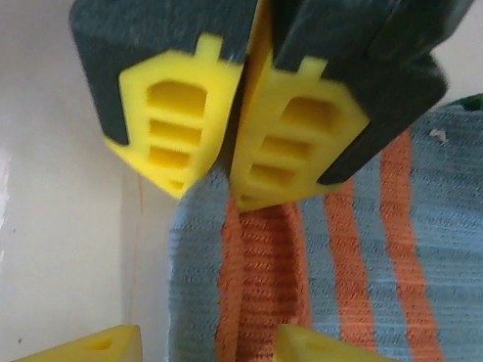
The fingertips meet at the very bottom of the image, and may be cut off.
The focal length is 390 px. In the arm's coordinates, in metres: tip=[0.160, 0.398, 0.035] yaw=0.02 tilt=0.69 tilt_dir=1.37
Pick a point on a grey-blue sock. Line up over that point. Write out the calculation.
Grey-blue sock: pixel (440, 267)
Where the gripper would land: (208, 344)
Gap right in the image: about 0.085 m
Gap up in the image: about 0.020 m
Image right, in the arm's axes = (cos(yaw), sin(yaw)) = (cos(0.02), sin(0.02)) = (1.000, 0.020)
Image up, in the arm's axes = (-sin(yaw), cos(yaw)) = (-0.020, 1.000)
Move = gap right * image right + gap up * image up = 0.085 * (1.000, 0.020) + 0.020 * (-0.020, 1.000) = (0.085, 0.022) m
Target = tip + move = (0.160, 0.398) + (0.085, 0.022) = (0.245, 0.420) m
Distance to move = sqrt(0.085^2 + 0.022^2) = 0.088 m
Lined up before the move (within 0.02 m)? 0.088 >= 0.02, so no
